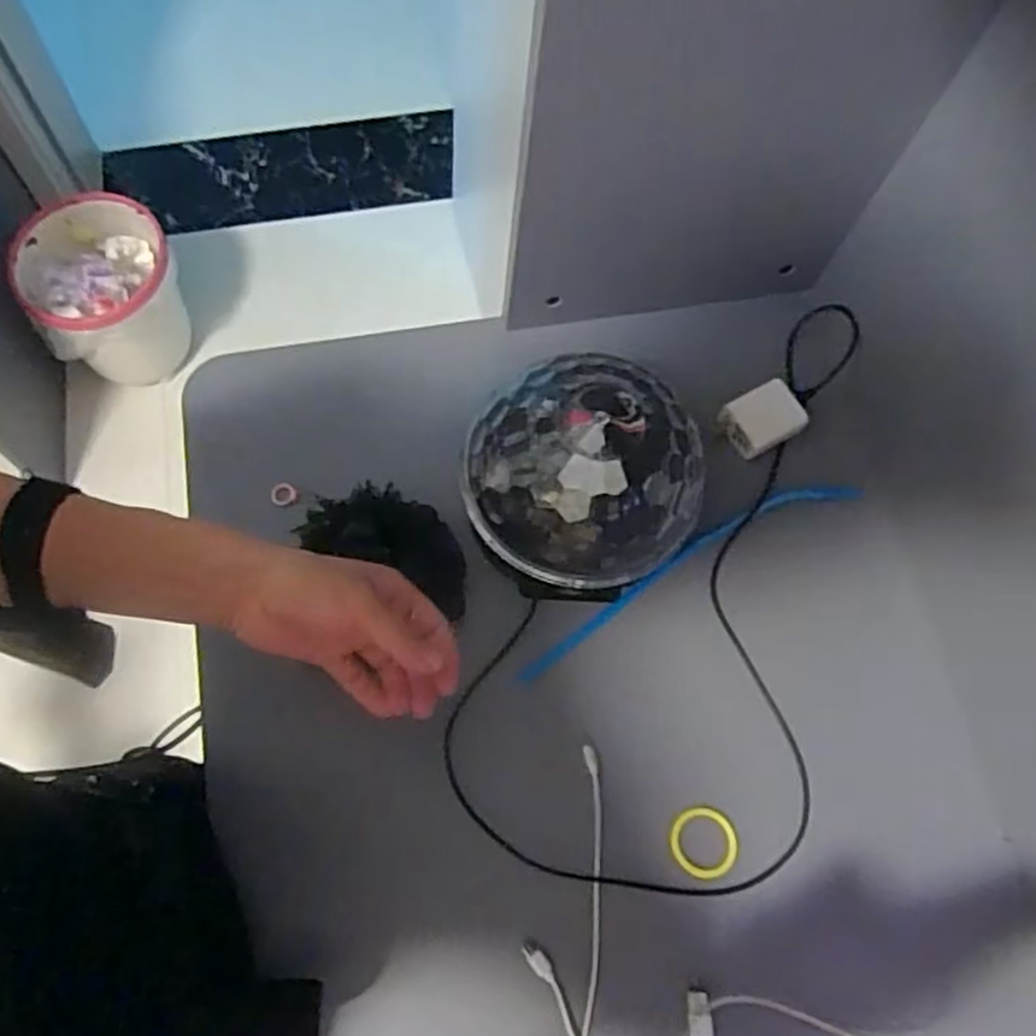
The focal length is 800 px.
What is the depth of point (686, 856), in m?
0.537
